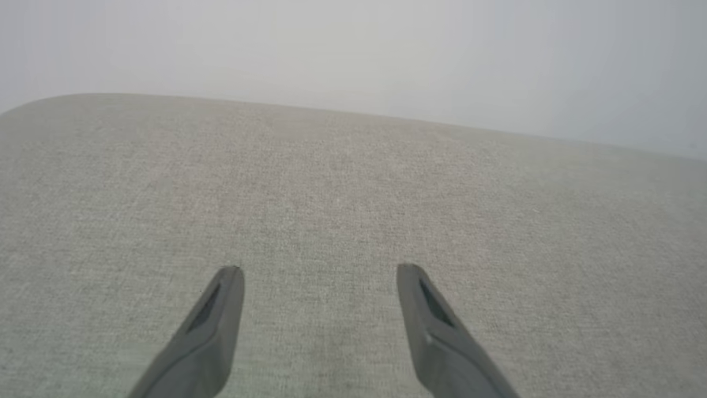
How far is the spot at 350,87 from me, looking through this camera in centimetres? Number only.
55.0
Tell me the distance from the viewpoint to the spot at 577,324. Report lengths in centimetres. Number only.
19.4
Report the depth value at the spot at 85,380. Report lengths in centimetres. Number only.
14.3
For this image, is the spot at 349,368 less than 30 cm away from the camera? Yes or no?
yes
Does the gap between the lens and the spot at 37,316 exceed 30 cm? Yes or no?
no
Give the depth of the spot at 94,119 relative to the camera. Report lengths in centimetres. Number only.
32.5
